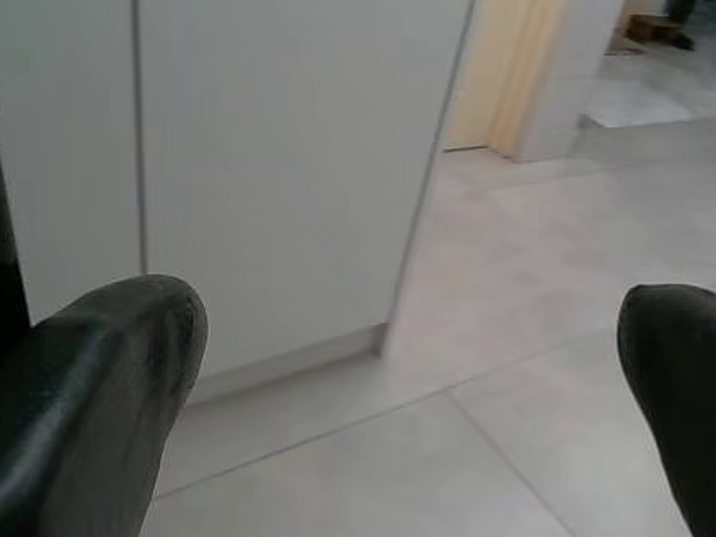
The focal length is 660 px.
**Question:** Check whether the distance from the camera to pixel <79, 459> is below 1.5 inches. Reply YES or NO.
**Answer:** NO

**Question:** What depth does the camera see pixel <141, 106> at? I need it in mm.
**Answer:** 683 millimeters

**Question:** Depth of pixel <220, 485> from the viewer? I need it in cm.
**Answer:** 92.5 centimeters

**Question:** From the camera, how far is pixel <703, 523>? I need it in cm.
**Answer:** 8.1 centimeters

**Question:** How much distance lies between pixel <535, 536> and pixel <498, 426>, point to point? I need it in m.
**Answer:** 0.196 meters

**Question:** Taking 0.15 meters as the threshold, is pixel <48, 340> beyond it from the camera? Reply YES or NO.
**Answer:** NO

